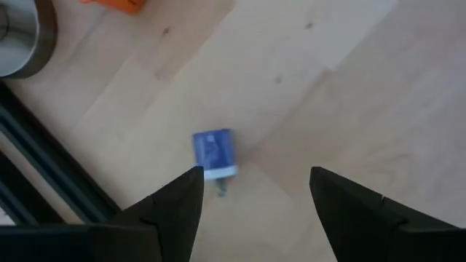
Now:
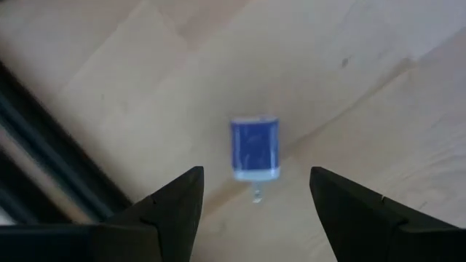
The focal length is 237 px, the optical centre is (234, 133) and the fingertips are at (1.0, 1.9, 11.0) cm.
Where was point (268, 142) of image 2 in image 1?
[222, 144]
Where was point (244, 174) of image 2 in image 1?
[207, 173]
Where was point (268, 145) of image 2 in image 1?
[223, 147]
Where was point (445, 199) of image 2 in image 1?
[389, 181]
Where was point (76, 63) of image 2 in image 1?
[85, 107]
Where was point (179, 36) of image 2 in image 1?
[157, 79]
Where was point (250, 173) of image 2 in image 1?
[212, 171]
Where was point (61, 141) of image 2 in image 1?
[71, 167]
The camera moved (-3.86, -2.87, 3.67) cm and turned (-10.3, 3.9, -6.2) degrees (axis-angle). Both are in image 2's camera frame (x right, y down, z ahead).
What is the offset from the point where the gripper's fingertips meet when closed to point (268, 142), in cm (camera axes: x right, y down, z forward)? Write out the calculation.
Match in image 1: (222, 144)
Lens distortion: small
Without the rotation = (222, 144) rotated by (10.3, -3.9, 6.2) degrees = (207, 99)
Disparity in x = 207 - 268 = -61 px
Pixels from centre = 207 - 234 = -27 px
Depth = (focal length * move right - pixels from centre * move ahead) / disparity = (237 * (-3.86) - (-27) * 3.67) / (-61) = (-914.82 - (-99.09)) / (-61) = -815.73 / (-61) = 13.4 cm
Right of the camera = (x - centre x) * depth / focal length = (268 - 234) * 13.4 / 237 = 1.9 cm
Down from the camera = (y - centre y) * depth / focal length = (142 - 133) * 13.4 / 237 = 0.5 cm
From the fingertips = (right, down, depth) - fingertips = (1.9, 0.5, 13.4) - (1.0, 1.9, 11.0) = (0.9, -1.4, 2.4) cm
Between the fingers? no
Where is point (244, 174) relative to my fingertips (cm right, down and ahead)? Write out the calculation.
Match in image 1: (207, 173)
Lens distortion: small
Without the rotation = (207, 173) rotated by (10.3, -3.9, 6.2) degrees = (189, 126)
Disparity in x = 189 - 244 = -55 px
Pixels from centre = 189 - 234 = -45 px
Depth = (focal length * move right - pixels from centre * move ahead) / disparity = (237 * (-3.86) - (-45) * 3.67) / (-55) = (-914.82 - (-165.15)) / (-55) = -749.67 / (-55) = 13.6 cm
Right of the camera = (x - centre x) * depth / focal length = (244 - 234) * 13.6 / 237 = 0.6 cm
Down from the camera = (y - centre y) * depth / focal length = (174 - 133) * 13.6 / 237 = 2.4 cm
From the fingertips = (right, down, depth) - fingertips = (0.6, 2.4, 13.6) - (1.0, 1.9, 11.0) = (-0.4, 0.5, 2.6) cm
Between the fingers? no
